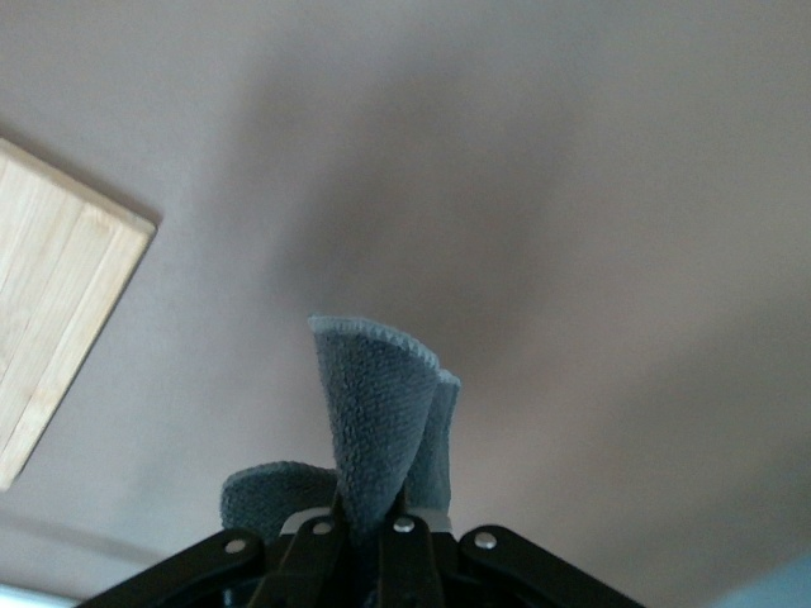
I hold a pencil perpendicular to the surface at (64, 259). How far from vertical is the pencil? 2°
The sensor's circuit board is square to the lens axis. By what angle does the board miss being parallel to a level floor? 34°
